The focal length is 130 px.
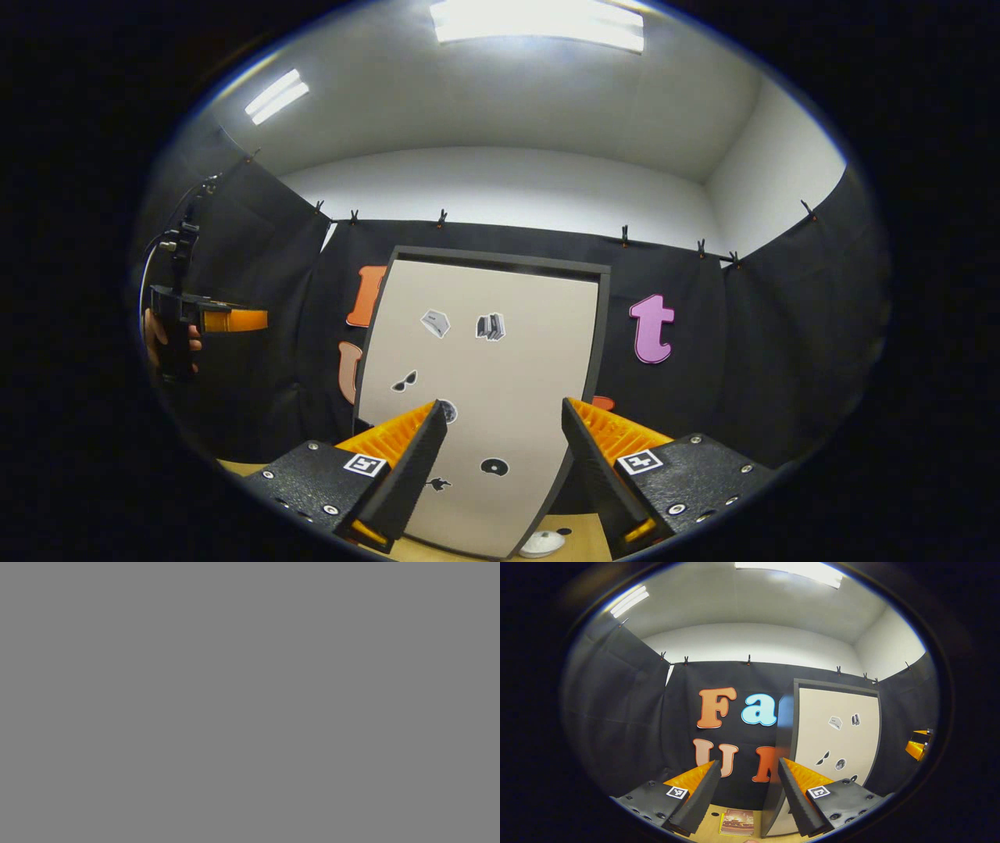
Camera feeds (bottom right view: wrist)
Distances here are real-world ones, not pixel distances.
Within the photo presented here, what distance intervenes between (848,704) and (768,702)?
52.4 centimetres

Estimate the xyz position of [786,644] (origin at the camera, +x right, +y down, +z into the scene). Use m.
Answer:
(0.505, -0.917, 1.483)

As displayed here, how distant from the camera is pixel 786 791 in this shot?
0.082 meters

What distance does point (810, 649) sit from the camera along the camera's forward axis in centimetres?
144.5

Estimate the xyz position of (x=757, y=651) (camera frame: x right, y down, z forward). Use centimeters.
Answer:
(11.1, -75.3, 145.5)

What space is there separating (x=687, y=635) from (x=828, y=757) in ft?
8.005

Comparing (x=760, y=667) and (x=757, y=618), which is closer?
(x=760, y=667)

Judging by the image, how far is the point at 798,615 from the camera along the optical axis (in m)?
1.297

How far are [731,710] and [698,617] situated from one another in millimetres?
2066

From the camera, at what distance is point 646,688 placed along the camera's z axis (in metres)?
0.658

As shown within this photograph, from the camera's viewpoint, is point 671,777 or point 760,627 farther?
point 760,627

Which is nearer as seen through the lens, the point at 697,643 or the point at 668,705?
the point at 668,705

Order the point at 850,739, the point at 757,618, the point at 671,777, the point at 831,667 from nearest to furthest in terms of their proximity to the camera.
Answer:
1. the point at 850,739
2. the point at 671,777
3. the point at 831,667
4. the point at 757,618

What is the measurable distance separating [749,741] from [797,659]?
1269 mm

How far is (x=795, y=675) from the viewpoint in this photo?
0.867 metres

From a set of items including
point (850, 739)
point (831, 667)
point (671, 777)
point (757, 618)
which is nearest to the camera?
point (850, 739)

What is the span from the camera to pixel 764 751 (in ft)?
2.258

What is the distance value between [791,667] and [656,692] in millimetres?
1065

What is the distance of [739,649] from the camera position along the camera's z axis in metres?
1.483

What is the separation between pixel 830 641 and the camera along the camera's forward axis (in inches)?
57.73

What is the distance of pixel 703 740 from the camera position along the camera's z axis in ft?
2.445

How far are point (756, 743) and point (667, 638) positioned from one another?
8.173 ft

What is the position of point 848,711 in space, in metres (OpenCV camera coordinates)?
(0.323, 0.031, 0.310)
